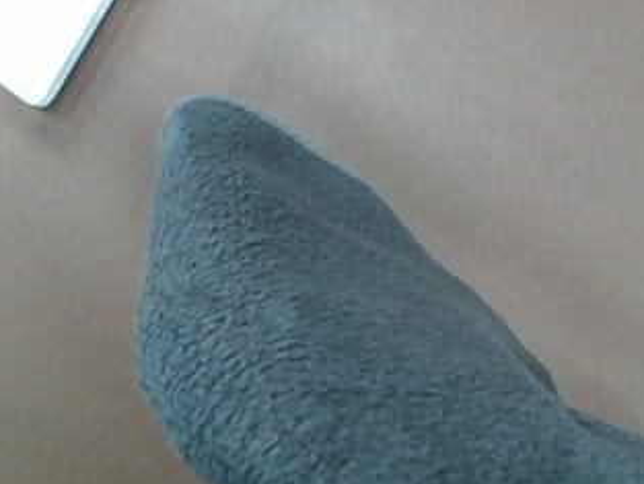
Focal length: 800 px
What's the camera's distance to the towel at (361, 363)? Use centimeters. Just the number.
13.0

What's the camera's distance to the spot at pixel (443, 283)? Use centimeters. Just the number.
15.6

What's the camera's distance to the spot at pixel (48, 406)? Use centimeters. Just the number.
53.7

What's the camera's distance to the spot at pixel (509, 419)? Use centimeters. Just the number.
13.4

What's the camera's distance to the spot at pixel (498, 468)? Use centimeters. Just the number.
12.8

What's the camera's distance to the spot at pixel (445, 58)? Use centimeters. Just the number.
46.1

